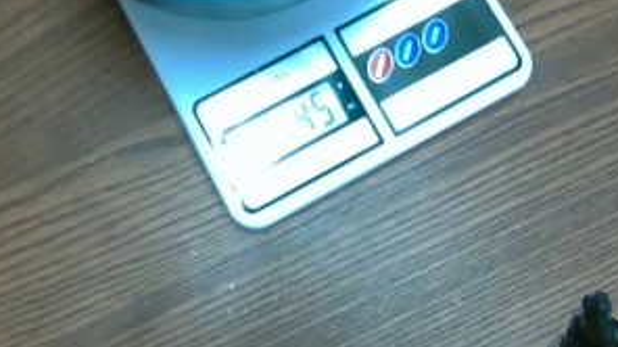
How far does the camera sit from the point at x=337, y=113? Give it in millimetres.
~303mm
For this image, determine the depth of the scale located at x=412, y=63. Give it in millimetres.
~307mm
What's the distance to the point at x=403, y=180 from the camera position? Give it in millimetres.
~315mm
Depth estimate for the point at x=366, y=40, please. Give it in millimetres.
~307mm
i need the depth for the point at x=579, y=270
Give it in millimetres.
~309mm
